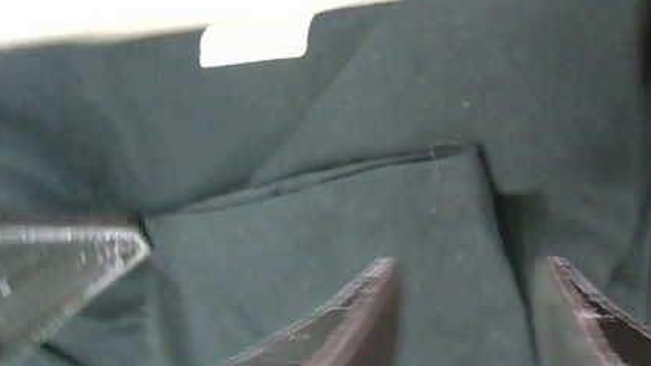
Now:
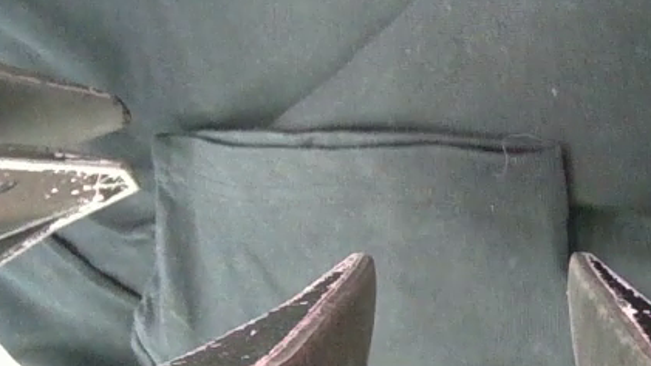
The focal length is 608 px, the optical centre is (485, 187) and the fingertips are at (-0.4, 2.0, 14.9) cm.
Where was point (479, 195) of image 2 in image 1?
[422, 203]
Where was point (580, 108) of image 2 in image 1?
[486, 112]
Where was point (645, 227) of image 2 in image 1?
[560, 205]
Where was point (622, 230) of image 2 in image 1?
[543, 213]
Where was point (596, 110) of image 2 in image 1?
[497, 110]
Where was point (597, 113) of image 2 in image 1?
[499, 112]
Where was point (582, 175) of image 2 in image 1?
[497, 166]
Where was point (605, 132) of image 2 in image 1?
[507, 126]
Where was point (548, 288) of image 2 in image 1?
[492, 275]
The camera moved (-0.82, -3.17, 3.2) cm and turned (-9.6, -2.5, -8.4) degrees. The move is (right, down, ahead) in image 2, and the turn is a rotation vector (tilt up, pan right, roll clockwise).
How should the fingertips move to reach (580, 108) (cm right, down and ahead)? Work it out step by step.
Match in image 1: (486, 112)
Lens distortion: small
Corrected for the turn = (486, 112) rotated by (9.6, 2.5, 8.4) degrees = (532, 9)
Parallax in y = 9 − 108 = -99 px
Pixels from centre = 9 − 187 = -178 px
Depth = (focal length × move down − pixels from centre × move ahead) ÷ parallax = (608 × (-3.17) − (-178) × 3.2) ÷ (-99) = (-1927.36 − (-569.6)) ÷ (-99) = -1357.76 ÷ (-99) = 13.7 cm
Right of the camera = (x − centre x) × depth ÷ focal length = (580 − 485) × 13.7 ÷ 608 = 2.1 cm
Down from the camera = (y − centre y) × depth ÷ focal length = (108 − 187) × 13.7 ÷ 608 = -1.8 cm
Offset = (right, down, depth) − fingertips = (2.1, -1.8, 13.7) − (-0.4, 2.0, 14.9) = (2.5, -3.8, -1.2) cm
Would closing now pinch that exact spot? no
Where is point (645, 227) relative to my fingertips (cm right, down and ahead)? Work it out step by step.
Match in image 1: (560, 205)
Lens distortion: small
Corrected for the turn = (560, 205) rotated by (9.6, 2.5, 8.4) degrees = (592, 116)
Parallax in y = 116 − 227 = -111 px
Pixels from centre = 116 − 187 = -71 px
Depth = (focal length × move down − pixels from centre × move ahead) ÷ parallax = (608 × (-3.17) − (-71) × 3.2) ÷ (-111) = (-1927.36 − (-227.2)) ÷ (-111) = -1700.16 ÷ (-111) = 15.3 cm
Right of the camera = (x − centre x) × depth ÷ focal length = (645 − 485) × 15.3 ÷ 608 = 4.0 cm
Down from the camera = (y − centre y) × depth ÷ focal length = (227 − 187) × 15.3 ÷ 608 = 1.0 cm
Offset = (right, down, depth) − fingertips = (4.0, 1.0, 15.3) − (-0.4, 2.0, 14.9) = (4.4, -1.0, 0.4) cm
Would closing now pinch that exact spot? maybe
